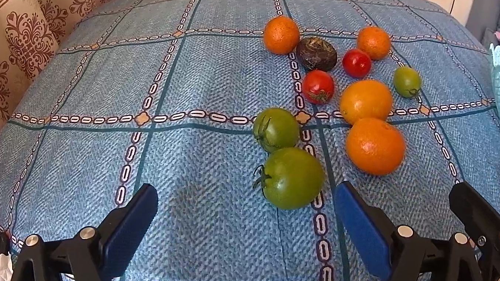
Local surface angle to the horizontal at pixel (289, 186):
34°
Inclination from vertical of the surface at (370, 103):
58°
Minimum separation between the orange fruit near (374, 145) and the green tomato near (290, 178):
0.026 m
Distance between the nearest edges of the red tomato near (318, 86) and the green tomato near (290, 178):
0.061 m
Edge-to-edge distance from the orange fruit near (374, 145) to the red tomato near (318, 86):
0.037 m
